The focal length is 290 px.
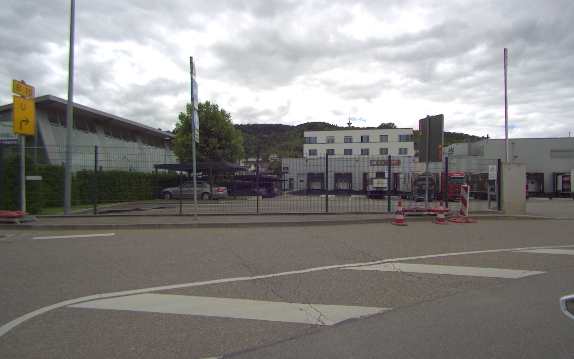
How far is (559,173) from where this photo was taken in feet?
161

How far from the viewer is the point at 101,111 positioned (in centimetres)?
3521

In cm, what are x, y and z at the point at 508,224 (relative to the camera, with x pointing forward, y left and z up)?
(968, -721, -136)

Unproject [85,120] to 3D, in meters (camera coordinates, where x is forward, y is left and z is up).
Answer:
(35.75, 24.76, 7.19)

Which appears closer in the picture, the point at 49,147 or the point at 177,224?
the point at 177,224

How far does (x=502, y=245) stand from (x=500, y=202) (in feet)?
22.3

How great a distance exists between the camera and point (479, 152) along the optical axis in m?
54.0

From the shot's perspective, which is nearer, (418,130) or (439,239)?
(439,239)

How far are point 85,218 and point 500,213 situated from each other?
14.3 meters

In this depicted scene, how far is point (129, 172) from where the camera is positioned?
18.6 m

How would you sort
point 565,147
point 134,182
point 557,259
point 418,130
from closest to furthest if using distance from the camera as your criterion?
point 557,259, point 418,130, point 134,182, point 565,147

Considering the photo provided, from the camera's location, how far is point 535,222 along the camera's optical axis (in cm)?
1012

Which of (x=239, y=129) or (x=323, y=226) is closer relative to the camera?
(x=323, y=226)

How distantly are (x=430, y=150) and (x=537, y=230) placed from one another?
12.6ft

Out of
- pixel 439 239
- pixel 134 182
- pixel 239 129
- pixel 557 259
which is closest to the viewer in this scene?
pixel 557 259

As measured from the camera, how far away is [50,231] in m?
6.90

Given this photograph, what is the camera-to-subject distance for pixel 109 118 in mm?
38535

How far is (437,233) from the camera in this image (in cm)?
782

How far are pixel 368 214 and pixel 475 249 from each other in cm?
371

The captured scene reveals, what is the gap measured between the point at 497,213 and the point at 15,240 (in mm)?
14637

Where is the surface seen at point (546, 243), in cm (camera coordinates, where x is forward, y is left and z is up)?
(711, -620, -142)

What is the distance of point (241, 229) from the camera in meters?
7.69

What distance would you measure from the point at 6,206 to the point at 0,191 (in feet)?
1.57
